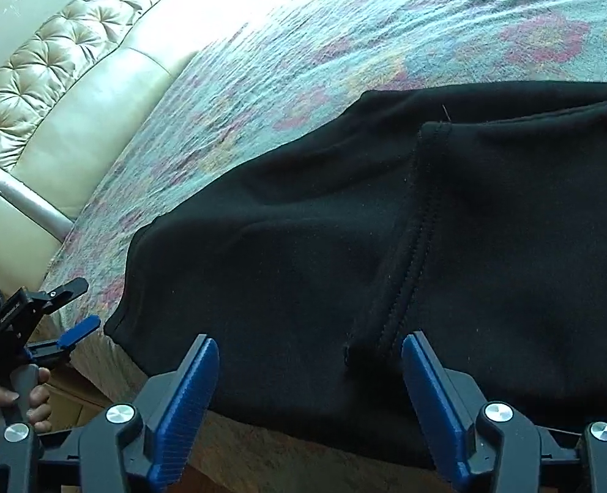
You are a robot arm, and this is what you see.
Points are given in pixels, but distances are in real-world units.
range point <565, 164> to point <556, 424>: 12.3 centimetres.
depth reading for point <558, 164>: 15.5 centimetres.
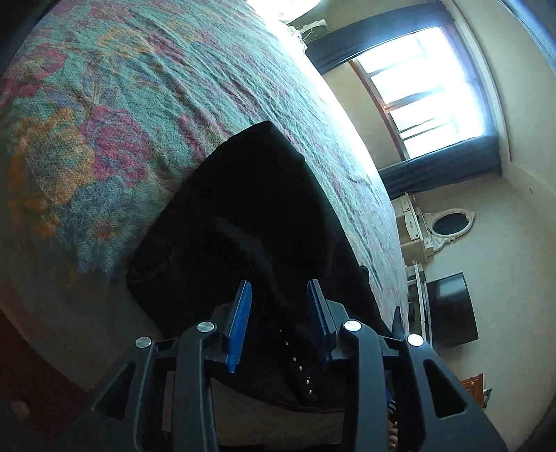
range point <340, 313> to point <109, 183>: 14.1 centimetres.
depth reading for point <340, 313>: 8.7 centimetres.
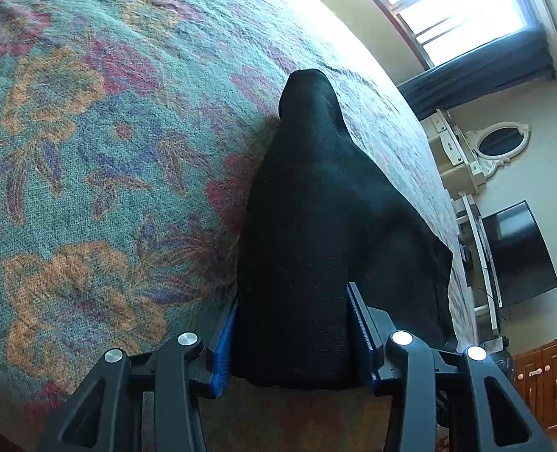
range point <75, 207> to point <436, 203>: 94.5 centimetres.
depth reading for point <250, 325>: 9.4 centimetres.
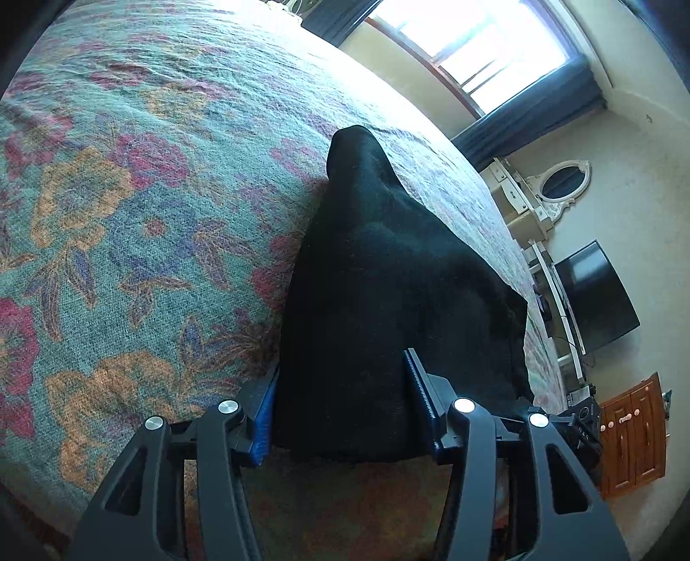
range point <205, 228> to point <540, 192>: 309.4 centimetres.
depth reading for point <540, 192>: 211.3 centimetres.
